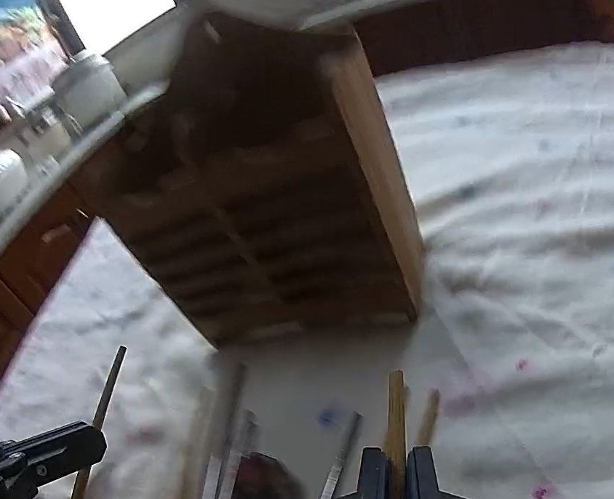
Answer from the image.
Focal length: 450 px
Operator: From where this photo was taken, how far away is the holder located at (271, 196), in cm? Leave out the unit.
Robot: 19.5
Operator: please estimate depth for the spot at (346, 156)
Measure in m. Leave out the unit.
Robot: 0.175
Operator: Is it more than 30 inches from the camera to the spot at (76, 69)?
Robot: Yep
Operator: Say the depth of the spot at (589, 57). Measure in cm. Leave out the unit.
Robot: 38.5
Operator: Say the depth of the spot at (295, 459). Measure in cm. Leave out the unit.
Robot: 19.1
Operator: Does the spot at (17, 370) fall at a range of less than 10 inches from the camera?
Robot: Nope
